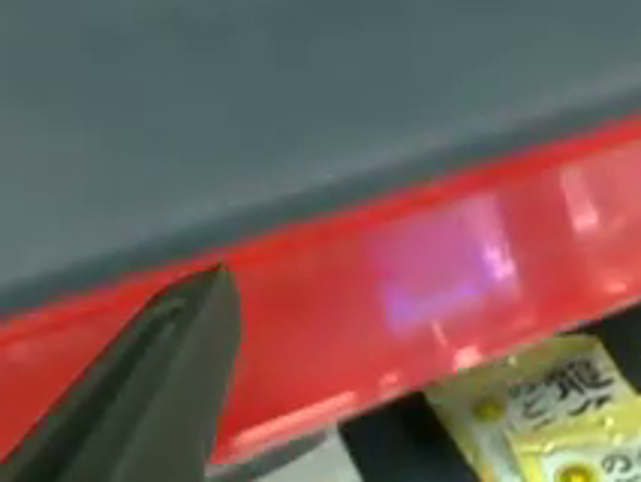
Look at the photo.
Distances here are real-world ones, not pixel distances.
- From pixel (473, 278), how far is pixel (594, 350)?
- 50.2 cm
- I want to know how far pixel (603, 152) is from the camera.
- 20.7 cm
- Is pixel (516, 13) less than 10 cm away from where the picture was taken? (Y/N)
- N
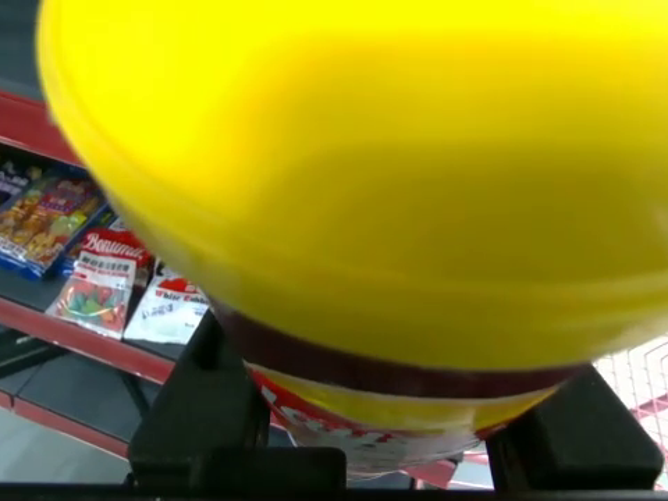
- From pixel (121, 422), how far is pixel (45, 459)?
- 22.6 cm
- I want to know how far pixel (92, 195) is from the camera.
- 80.7 cm
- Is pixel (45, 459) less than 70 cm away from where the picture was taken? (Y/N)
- N
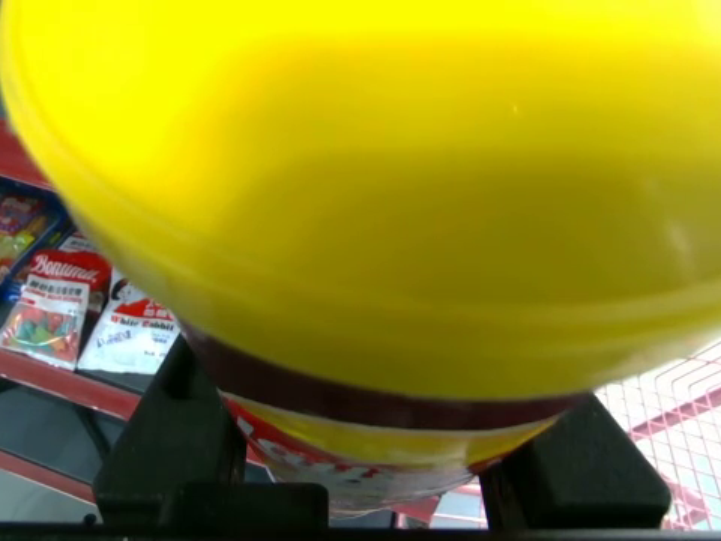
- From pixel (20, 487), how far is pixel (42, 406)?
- 18.4 cm
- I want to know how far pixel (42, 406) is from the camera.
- 97.7 cm
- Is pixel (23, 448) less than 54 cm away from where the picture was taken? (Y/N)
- N
